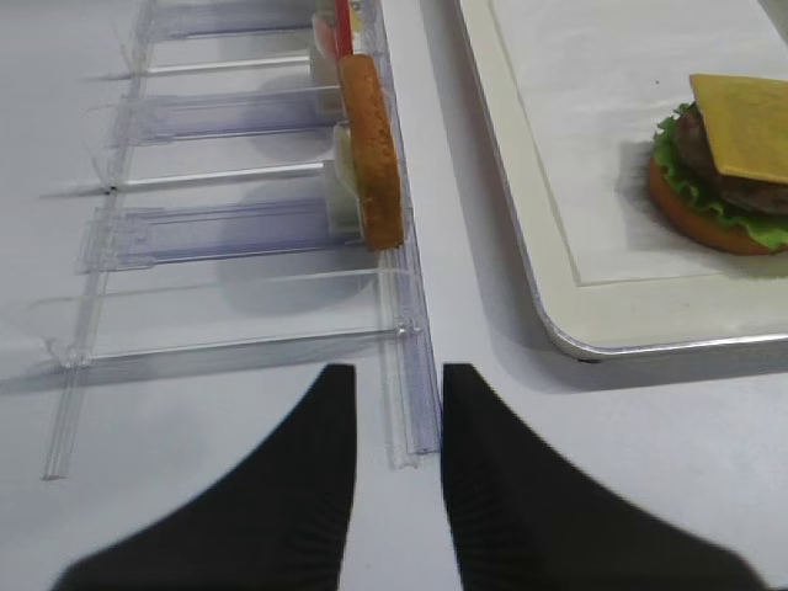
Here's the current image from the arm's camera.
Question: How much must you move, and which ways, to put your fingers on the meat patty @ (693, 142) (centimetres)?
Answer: Reaching the meat patty @ (693, 142) means the fingers travel 16.0cm right, 1.4cm up and 22.2cm forward.

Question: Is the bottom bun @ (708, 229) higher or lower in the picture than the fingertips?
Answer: In the picture, the bottom bun @ (708, 229) appears higher than the fingertips.

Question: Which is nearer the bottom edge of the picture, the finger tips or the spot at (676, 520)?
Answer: The spot at (676, 520) is closer to the bottom edge than the finger tips.

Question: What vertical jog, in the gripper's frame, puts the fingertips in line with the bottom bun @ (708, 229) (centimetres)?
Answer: For the arm to point straight at the bottom bun @ (708, 229), its up/down shift in the gripper frame is 3.0cm down.

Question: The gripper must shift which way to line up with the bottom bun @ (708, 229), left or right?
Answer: In this image, the bottom bun @ (708, 229) sits on the gripper's right.

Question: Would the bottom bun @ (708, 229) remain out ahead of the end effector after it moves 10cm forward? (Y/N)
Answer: Y

